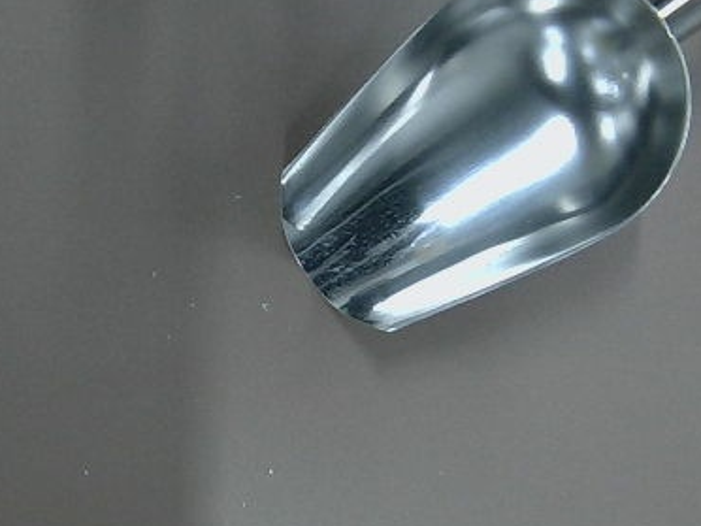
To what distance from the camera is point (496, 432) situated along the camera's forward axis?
331 millimetres

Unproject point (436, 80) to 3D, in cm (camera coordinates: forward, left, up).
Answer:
(31.1, -3.0, 6.4)

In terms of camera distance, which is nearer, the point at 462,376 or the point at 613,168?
the point at 613,168

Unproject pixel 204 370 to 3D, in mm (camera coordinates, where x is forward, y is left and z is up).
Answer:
(328, 55, -41)

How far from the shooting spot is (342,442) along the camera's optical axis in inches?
12.95

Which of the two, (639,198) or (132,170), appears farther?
(132,170)

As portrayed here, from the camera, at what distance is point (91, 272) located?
1.073 feet

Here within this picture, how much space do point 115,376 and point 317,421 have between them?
78 millimetres

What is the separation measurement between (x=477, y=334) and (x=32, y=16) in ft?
0.68

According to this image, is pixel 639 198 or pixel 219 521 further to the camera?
pixel 219 521

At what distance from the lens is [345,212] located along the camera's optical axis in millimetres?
319

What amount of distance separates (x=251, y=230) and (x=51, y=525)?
0.443ft

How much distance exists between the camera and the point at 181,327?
0.33m

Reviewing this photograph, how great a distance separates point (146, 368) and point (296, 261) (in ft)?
0.23

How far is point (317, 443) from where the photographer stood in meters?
0.33

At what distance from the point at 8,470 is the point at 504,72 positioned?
0.769ft

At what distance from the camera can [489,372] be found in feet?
1.09

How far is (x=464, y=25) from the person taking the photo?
307 mm

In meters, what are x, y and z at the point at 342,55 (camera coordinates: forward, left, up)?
(0.333, 0.003, 0.078)

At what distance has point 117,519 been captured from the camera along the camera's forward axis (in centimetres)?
32.5

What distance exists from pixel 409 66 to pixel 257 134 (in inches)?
2.50
